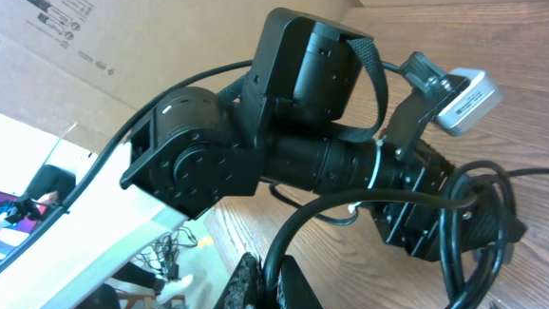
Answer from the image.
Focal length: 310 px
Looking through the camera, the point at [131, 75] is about 0.75 m away.
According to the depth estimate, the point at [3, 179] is 3.36 m from the camera.
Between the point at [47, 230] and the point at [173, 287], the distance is 2.28 m.
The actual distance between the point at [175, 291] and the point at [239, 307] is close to 2.50 m.
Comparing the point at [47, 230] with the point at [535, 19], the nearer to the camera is the point at [47, 230].
